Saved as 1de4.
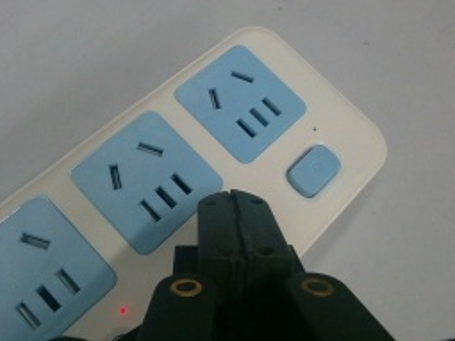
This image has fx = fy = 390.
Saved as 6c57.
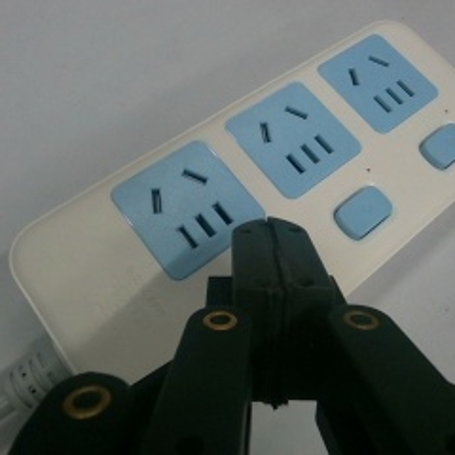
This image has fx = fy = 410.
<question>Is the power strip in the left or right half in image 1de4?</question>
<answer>Left.</answer>
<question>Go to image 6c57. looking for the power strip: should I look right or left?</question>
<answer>Right.</answer>
